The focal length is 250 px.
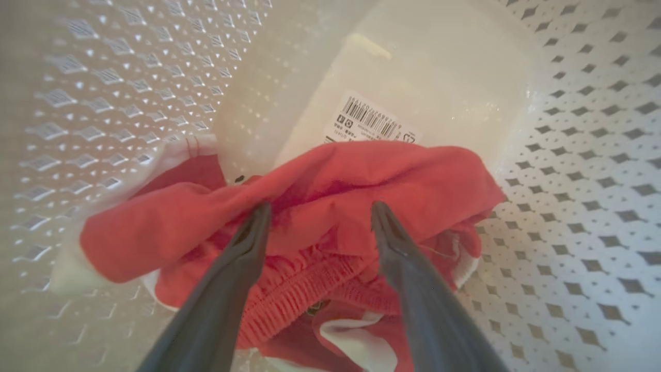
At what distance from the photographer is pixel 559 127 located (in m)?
0.143

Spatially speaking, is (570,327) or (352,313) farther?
(352,313)

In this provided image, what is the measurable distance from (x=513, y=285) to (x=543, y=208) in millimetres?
47

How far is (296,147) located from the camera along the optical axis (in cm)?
18.3

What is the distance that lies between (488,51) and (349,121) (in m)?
0.099

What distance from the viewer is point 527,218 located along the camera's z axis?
5.73 inches

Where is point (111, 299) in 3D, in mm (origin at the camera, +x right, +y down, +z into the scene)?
(-107, 59, 121)

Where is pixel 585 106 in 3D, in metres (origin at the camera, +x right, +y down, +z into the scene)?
(0.140, -0.040, 0.130)

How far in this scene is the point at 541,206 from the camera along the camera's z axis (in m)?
0.140

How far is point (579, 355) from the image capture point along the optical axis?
0.097 meters

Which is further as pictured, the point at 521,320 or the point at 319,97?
the point at 319,97

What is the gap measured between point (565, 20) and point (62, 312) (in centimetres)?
26.8

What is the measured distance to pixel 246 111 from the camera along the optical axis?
0.558 ft

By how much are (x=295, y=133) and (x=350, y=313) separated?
122 millimetres

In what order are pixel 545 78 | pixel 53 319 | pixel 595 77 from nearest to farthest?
1. pixel 53 319
2. pixel 595 77
3. pixel 545 78

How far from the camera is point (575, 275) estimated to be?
0.112 meters

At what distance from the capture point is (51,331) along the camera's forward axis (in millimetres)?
98

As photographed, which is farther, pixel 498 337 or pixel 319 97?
pixel 319 97

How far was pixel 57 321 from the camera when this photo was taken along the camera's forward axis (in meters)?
0.101

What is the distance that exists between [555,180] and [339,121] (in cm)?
13.5

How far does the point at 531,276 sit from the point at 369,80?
15.1 cm

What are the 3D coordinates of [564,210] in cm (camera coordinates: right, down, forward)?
(12.5, 1.6, 12.9)

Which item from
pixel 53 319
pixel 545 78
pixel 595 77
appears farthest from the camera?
pixel 545 78
